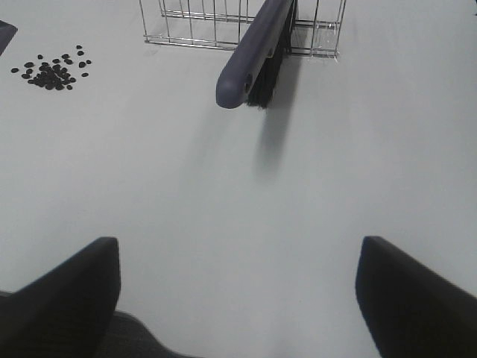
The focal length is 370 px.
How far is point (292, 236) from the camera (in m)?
0.381
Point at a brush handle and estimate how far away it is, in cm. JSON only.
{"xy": [257, 45], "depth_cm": 36.4}
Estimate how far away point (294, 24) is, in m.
0.608
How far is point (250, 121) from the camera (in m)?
0.482
